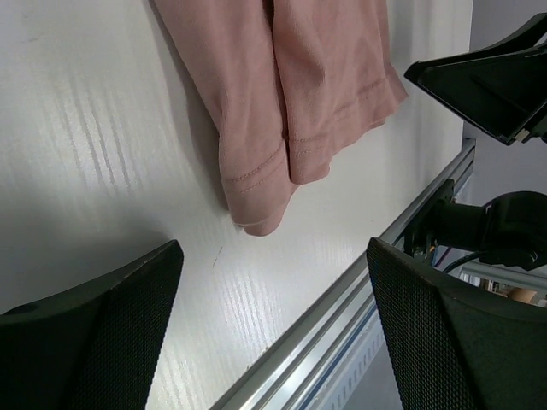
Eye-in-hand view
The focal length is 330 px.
the surface at (103, 269) distance to camera (millimetres) = 126
line length the surface at (443, 212) to the surface at (426, 102) (millimetres) = 153
camera proximity the surface at (356, 321) vs the surface at (443, 212) = surface at (356, 321)
closer one (the surface at (155, 19), the surface at (475, 320)) = surface at (475, 320)
the surface at (436, 140) ↔ the surface at (103, 269) distance (millimetres) = 453
